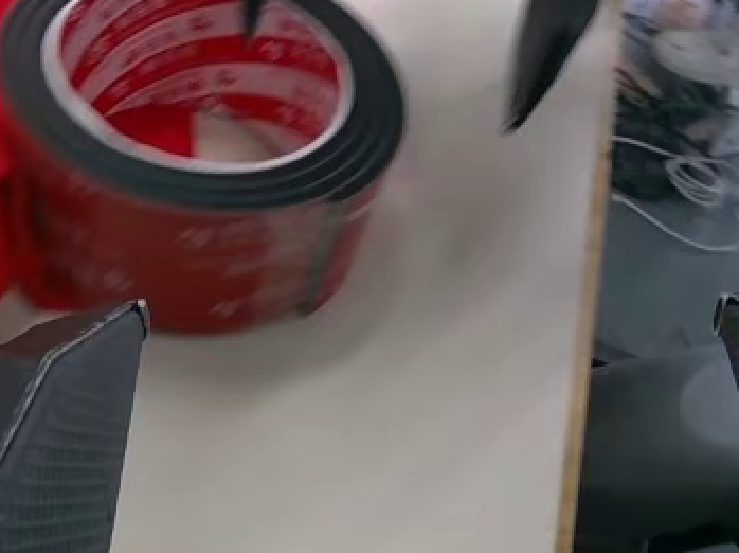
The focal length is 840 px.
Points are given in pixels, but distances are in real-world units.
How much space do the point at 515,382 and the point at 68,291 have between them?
0.121 metres

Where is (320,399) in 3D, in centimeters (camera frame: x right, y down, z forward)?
(-1.3, 3.1, 21.3)

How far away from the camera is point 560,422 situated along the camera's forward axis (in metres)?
0.224

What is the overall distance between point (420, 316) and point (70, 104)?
0.107 metres

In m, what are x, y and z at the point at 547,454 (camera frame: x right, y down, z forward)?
(0.046, 0.046, 0.217)

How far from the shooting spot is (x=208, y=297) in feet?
0.674

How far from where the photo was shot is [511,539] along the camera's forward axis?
7.90 inches

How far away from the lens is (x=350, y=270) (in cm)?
24.0

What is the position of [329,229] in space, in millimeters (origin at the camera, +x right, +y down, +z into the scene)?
(-10, -11, 204)

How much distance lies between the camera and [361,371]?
0.723 feet

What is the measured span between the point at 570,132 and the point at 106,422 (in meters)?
0.237

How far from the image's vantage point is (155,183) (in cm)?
18.4

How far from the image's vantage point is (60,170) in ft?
0.599

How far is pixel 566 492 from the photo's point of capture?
21.2 centimetres

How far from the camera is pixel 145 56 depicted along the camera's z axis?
240 millimetres

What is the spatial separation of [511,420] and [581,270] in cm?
6.1
